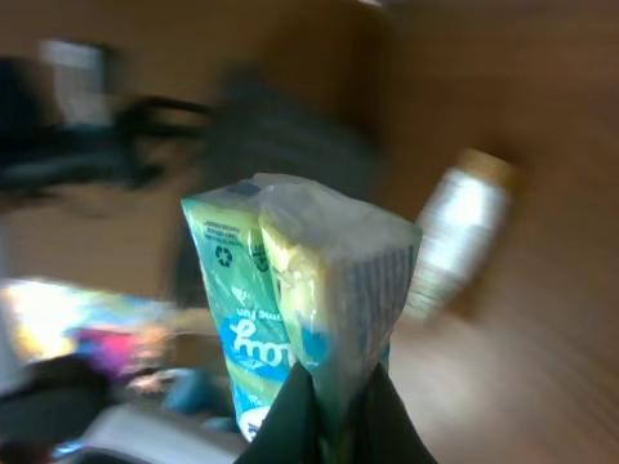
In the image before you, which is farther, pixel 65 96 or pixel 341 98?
pixel 341 98

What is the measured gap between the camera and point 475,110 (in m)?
0.57

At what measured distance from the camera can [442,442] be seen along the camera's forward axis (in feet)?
1.55

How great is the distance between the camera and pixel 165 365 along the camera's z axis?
2.52m

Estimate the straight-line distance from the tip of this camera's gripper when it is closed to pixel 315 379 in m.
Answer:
0.02

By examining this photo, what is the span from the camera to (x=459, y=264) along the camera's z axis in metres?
0.47

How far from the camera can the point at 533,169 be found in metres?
0.45

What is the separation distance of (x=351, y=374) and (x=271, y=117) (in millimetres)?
601

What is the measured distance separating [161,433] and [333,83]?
30.31 inches

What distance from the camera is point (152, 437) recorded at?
48.9cm

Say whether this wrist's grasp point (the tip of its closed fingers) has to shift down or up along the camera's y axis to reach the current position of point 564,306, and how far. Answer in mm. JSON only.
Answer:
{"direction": "down", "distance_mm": 36}

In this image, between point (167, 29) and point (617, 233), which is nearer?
point (617, 233)

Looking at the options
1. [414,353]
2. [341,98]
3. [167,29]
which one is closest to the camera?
[414,353]

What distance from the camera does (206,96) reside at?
0.89m

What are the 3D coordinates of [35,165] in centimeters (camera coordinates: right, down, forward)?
(-26.4, -6.4, 41.9)

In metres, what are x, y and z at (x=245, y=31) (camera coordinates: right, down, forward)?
(-0.133, -0.423, 0.887)

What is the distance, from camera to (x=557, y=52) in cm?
46.0

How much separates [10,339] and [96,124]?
234 millimetres

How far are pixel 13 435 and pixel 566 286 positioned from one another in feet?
1.84

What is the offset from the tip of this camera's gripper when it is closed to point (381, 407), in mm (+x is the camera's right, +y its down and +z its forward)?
(6, -5, -25)

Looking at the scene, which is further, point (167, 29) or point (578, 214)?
point (167, 29)

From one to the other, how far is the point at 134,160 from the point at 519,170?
420mm

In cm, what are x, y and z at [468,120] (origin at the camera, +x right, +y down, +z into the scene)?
(22.6, -15.8, 57.7)

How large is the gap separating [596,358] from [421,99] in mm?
503

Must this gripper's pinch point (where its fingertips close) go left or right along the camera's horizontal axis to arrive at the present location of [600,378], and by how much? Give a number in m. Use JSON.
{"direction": "right", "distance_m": 0.238}

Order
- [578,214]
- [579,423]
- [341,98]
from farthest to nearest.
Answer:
[341,98], [578,214], [579,423]

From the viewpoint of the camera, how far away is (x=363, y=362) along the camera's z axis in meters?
0.08
